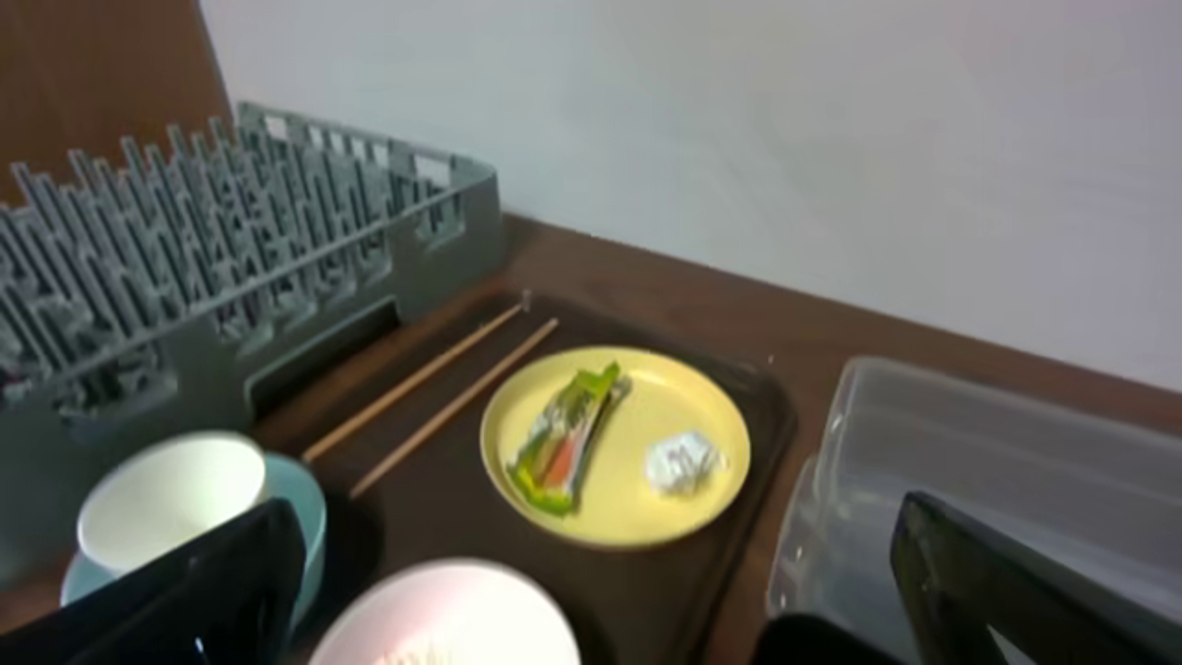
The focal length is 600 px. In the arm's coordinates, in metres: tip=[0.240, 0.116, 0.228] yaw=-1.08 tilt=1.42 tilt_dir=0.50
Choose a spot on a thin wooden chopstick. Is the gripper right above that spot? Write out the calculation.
Thin wooden chopstick: at (543, 331)
Where the gripper would land: below the image
Gap right in the image: about -0.043 m
Gap up in the image: about 0.388 m
Image right, in the arm's axes = (cos(yaw), sin(yaw)) = (cos(-1.08), sin(-1.08)) = (0.471, -0.882)
Image up, in the arm's axes = (-sin(yaw), cos(yaw)) = (0.882, 0.471)
Move = gap right * image right + gap up * image up = -0.043 * (0.471, -0.882) + 0.388 * (0.882, 0.471) = (0.322, 0.221) m
New position = tip + move = (0.240, 0.116) + (0.322, 0.221) = (0.562, 0.337) m
Distance to move = sqrt(0.322^2 + 0.221^2) = 0.391 m
Lined up (within 0.02 m)? 0.391 >= 0.02, so no
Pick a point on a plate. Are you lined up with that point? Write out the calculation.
Plate: at (675, 403)
Where the gripper would land: below the image
Gap right in the image: about 0.064 m
Gap up in the image: about 0.296 m
Image right, in the arm's axes = (cos(yaw), sin(yaw)) = (cos(-1.08), sin(-1.08)) = (0.471, -0.882)
Image up, in the arm's axes = (-sin(yaw), cos(yaw)) = (0.882, 0.471)
Move = gap right * image right + gap up * image up = 0.064 * (0.471, -0.882) + 0.296 * (0.882, 0.471) = (0.291, 0.083) m
New position = tip + move = (0.240, 0.116) + (0.291, 0.083) = (0.531, 0.199) m
Distance to move = sqrt(0.291^2 + 0.083^2) = 0.303 m
Lined up (within 0.02 m)? 0.303 >= 0.02, so no
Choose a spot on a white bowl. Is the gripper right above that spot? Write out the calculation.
White bowl: at (191, 483)
Where the gripper would land: below the image
Gap right in the image: about -0.193 m
Gap up in the image: about 0.137 m
Image right, in the arm's axes = (cos(yaw), sin(yaw)) = (cos(-1.08), sin(-1.08)) = (0.471, -0.882)
Image up, in the arm's axes = (-sin(yaw), cos(yaw)) = (0.882, 0.471)
Move = gap right * image right + gap up * image up = -0.193 * (0.471, -0.882) + 0.137 * (0.882, 0.471) = (0.030, 0.235) m
New position = tip + move = (0.240, 0.116) + (0.030, 0.235) = (0.270, 0.351) m
Distance to move = sqrt(0.030^2 + 0.235^2) = 0.237 m
Lined up (within 0.02 m)? 0.237 >= 0.02, so no
